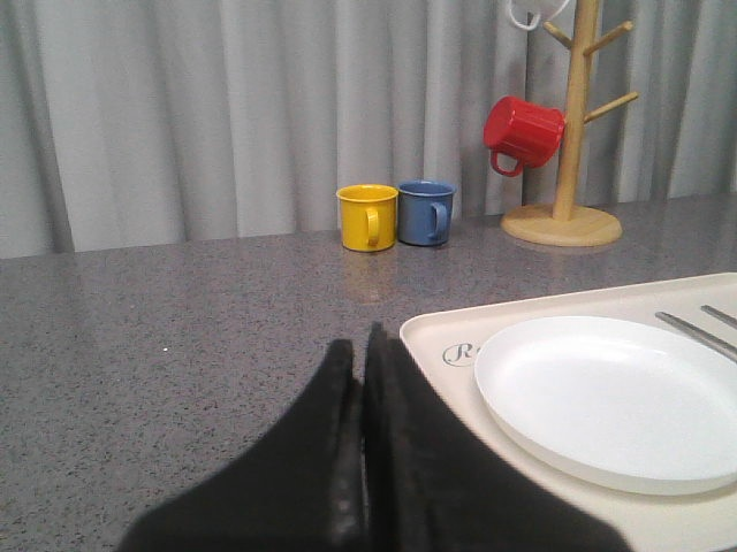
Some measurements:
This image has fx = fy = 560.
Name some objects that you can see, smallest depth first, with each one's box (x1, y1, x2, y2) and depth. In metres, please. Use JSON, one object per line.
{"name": "white plate", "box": [474, 316, 737, 494], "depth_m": 0.393}
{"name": "beige tray", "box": [400, 273, 737, 552], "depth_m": 0.476}
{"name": "gray metal utensil", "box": [655, 312, 737, 362], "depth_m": 0.491}
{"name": "yellow mug", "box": [336, 184, 398, 252], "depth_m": 0.668}
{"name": "red mug", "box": [484, 97, 565, 177], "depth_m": 0.670}
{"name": "blue mug", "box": [397, 179, 457, 246], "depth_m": 0.689}
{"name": "wooden mug tree", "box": [502, 0, 638, 246], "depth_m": 0.754}

